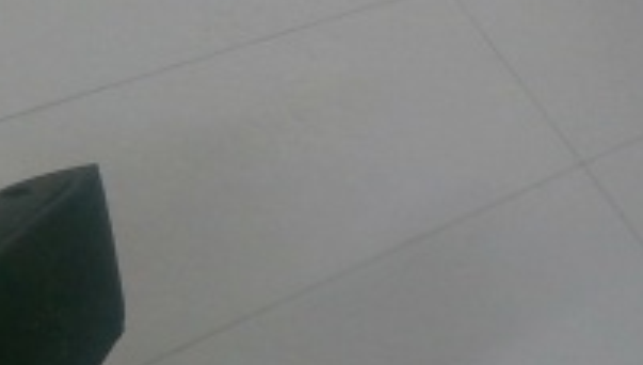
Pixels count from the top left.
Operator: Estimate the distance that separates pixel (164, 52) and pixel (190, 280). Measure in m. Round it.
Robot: ~0.09 m.
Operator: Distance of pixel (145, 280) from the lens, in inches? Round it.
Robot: ~8 in.
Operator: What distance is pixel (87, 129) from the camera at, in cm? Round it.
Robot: ~23 cm.
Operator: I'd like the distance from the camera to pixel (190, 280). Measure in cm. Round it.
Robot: ~20 cm.
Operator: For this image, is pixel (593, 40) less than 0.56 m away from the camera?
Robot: Yep.
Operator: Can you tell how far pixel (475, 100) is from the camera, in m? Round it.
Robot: ~0.25 m.
